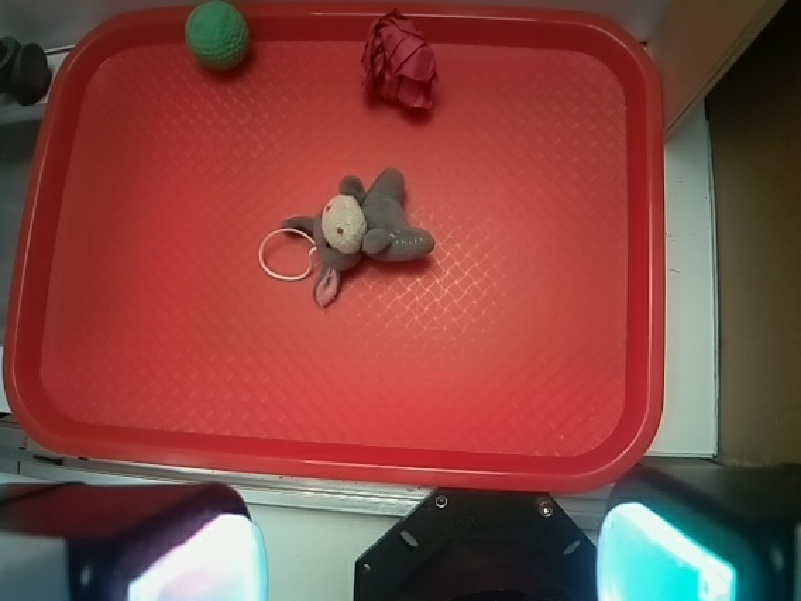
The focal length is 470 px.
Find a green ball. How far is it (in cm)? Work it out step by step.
Position in the image: (217, 33)
Edge pixels: (185, 35), (248, 35)
Span in pixels = 248 − 185 = 63 px
Real span ≈ 4.1 cm
Depth = focal length × real span ÷ span in pixels = 470 × 4.1 ÷ 63 = 30.6 cm
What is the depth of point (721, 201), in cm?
30.4
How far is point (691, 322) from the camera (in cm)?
30.5
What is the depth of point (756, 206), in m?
0.275
